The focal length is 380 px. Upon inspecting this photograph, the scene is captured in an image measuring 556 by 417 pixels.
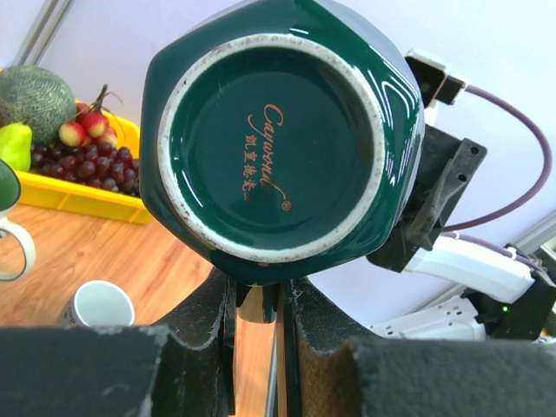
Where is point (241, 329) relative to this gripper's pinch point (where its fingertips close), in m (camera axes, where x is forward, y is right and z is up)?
(0.526, -0.060, -0.201)

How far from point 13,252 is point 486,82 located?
2.663 ft

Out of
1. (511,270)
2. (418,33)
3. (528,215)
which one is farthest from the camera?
(528,215)

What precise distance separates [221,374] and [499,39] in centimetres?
80.3

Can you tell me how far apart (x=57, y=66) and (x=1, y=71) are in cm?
24.2

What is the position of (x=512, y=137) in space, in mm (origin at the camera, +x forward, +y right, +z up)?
(746, 456, 138)

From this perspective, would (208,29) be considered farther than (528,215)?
No

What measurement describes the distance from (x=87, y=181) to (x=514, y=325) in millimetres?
639

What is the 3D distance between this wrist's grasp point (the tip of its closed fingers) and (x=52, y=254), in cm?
45.7

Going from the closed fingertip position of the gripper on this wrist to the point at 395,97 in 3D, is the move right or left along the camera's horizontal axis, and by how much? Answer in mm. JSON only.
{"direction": "right", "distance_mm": 32}

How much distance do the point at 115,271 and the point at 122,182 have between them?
5.59 inches

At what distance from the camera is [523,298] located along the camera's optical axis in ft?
1.658

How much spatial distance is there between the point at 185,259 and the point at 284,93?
654 mm

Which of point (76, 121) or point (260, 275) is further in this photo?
point (76, 121)

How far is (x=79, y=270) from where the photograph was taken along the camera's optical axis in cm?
50.7

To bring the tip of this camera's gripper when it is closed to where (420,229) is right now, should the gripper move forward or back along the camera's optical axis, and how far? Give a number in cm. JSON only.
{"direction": "forward", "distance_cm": 12.5}

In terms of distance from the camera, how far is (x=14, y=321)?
1.303 ft

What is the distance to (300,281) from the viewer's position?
10.7 cm

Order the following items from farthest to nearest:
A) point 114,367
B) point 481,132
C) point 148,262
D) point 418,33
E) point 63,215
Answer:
point 481,132 > point 418,33 > point 148,262 > point 63,215 > point 114,367

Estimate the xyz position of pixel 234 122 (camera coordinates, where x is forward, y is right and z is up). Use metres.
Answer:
(0.085, -0.010, 0.019)

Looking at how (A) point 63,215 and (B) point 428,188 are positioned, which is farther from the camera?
(A) point 63,215

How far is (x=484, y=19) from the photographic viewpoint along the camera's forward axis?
665 millimetres

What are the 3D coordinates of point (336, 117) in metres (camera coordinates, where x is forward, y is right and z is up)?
(0.081, 0.012, 0.019)

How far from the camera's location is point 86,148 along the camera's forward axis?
56.4cm

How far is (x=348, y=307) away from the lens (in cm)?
94.8

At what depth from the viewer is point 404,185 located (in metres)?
0.085

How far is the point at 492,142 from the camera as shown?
751 mm
